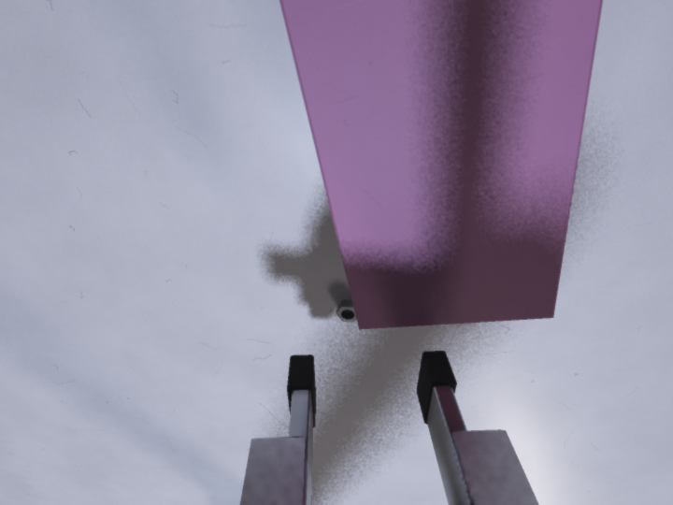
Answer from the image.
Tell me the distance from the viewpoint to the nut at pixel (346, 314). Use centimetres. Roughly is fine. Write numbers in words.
Eighteen centimetres.
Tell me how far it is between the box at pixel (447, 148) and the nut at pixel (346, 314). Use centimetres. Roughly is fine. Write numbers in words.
Eleven centimetres.
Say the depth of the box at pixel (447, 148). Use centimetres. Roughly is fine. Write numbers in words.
Nine centimetres.
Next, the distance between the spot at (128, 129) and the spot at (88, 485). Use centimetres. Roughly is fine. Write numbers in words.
Thirty-seven centimetres.
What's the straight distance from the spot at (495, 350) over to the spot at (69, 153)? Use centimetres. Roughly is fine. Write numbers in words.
Twenty-one centimetres.
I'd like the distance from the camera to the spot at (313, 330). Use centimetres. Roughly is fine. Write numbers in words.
Nineteen centimetres.
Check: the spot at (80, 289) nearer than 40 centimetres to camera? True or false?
True.
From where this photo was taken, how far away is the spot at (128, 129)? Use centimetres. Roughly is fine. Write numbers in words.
Fourteen centimetres.
